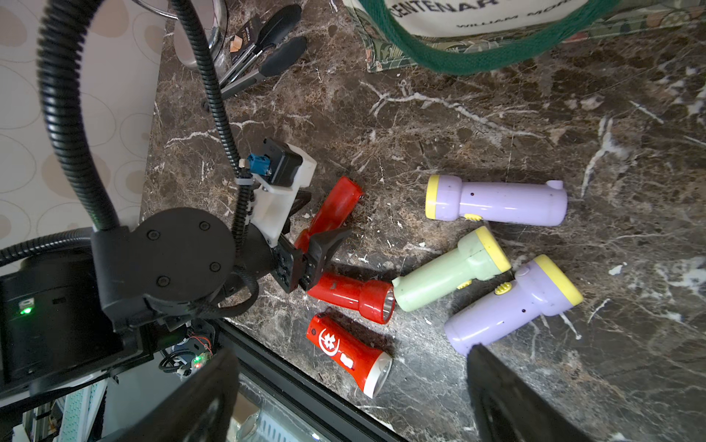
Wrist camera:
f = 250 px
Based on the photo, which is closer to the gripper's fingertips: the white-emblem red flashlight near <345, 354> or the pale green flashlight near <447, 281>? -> The pale green flashlight.
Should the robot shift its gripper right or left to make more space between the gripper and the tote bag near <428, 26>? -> Left.
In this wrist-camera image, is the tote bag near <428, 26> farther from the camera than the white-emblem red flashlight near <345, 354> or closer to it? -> Closer.
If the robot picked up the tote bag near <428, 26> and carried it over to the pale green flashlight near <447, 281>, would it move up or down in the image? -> Down.
